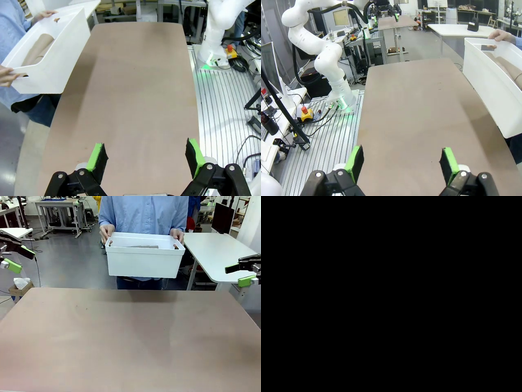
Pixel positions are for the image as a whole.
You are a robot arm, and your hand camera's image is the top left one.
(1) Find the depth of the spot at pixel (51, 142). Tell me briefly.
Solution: 0.526 m from the camera.
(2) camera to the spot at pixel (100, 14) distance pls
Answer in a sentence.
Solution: That's 2.668 m.
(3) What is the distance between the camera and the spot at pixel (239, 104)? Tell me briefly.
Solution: Estimated at 0.672 m.
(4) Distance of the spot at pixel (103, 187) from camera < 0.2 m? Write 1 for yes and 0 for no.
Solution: 0
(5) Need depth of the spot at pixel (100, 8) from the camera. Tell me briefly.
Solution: Estimated at 2.631 m.
